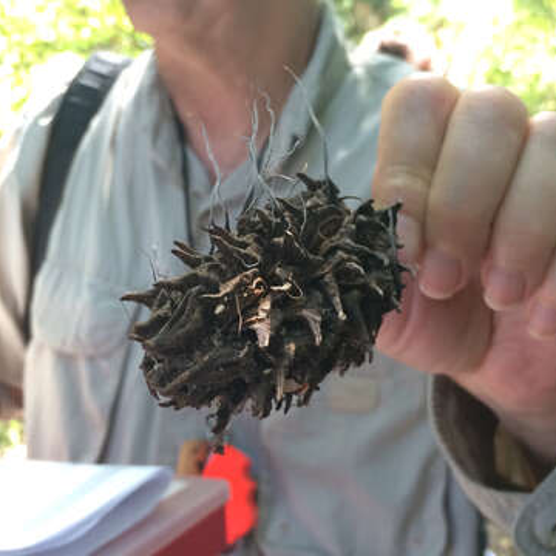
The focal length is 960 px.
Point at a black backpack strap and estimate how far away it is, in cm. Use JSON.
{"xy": [64, 152], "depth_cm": 67.7}
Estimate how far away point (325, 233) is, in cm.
40.4
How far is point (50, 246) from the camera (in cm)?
68.0
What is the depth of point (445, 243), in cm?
47.9
